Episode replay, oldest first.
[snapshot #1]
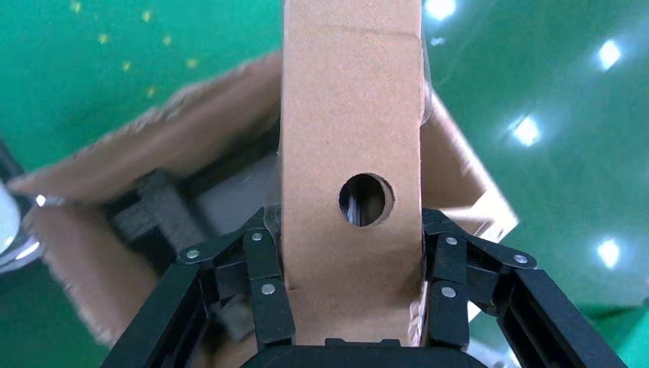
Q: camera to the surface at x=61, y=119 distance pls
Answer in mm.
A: 489 mm
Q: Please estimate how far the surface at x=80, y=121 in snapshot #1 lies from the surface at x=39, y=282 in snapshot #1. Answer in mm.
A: 235 mm
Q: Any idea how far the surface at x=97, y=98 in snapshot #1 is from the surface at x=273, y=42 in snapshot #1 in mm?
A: 288 mm
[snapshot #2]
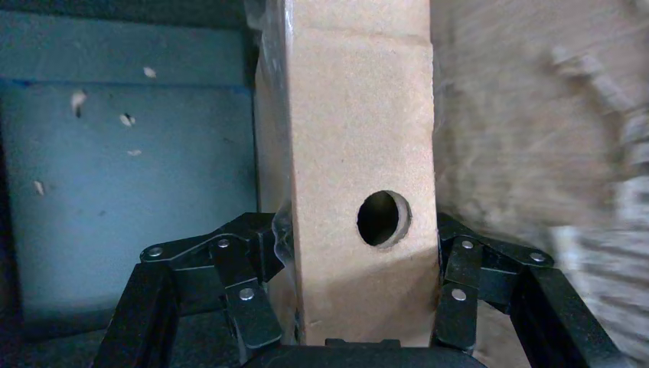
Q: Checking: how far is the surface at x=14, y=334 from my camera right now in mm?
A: 233 mm
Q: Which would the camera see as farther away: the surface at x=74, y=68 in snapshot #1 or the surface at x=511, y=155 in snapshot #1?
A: the surface at x=511, y=155 in snapshot #1
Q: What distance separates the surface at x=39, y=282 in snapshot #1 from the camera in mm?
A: 453 mm
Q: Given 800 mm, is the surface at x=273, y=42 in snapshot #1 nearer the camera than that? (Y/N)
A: Y
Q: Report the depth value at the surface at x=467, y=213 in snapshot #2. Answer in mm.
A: 144 mm
